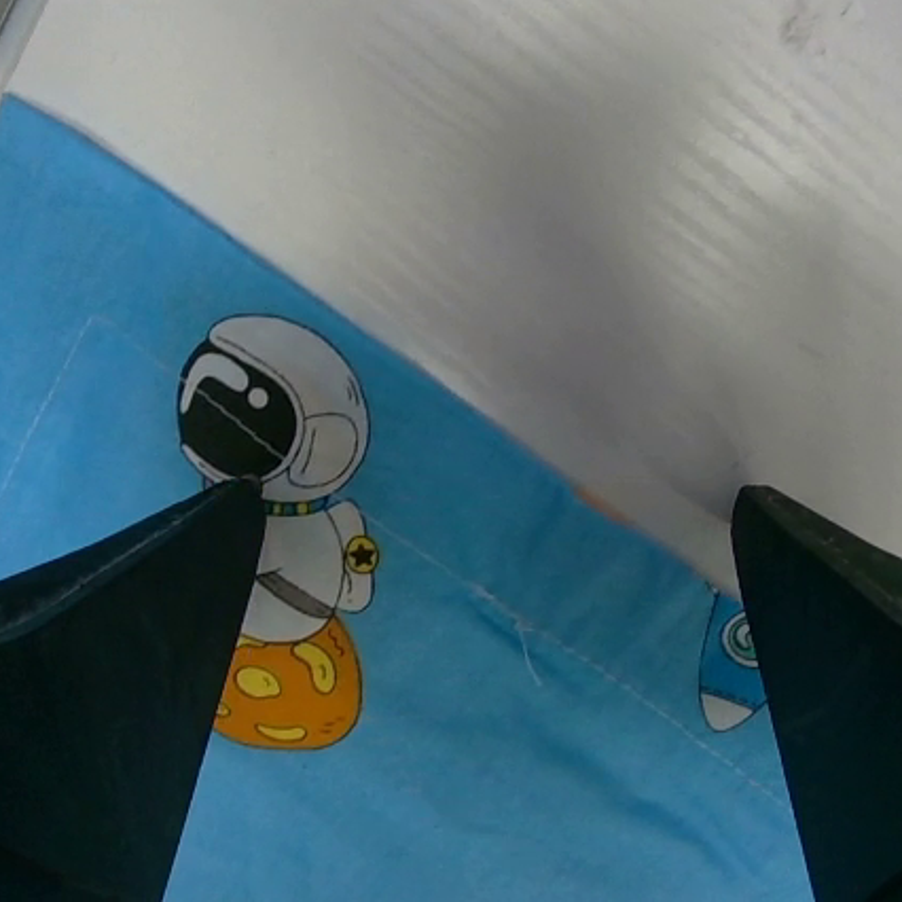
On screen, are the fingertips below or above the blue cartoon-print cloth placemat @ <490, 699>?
above
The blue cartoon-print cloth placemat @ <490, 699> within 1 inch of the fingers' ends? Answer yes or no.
no
